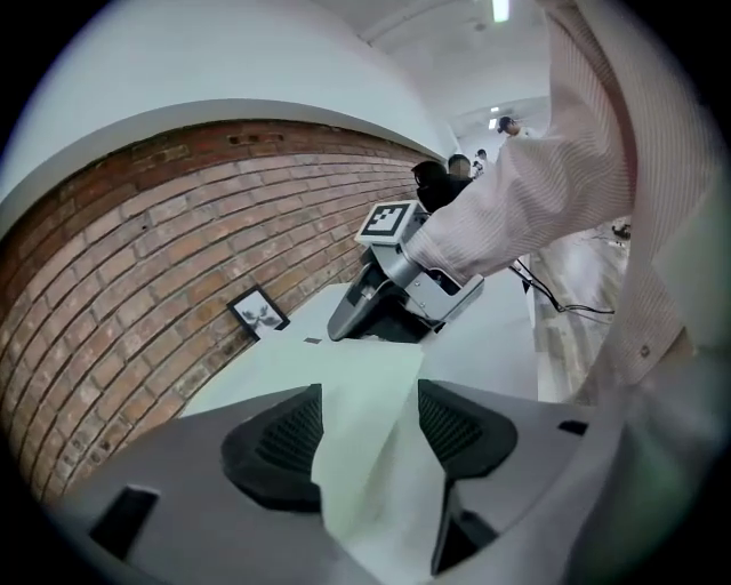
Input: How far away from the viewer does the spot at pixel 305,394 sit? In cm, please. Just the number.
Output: 7.7
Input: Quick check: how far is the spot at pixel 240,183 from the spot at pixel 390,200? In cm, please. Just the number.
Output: 88.9
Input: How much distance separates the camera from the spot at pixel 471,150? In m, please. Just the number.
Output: 1.865
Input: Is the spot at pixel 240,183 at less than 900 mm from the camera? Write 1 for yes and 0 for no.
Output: 1
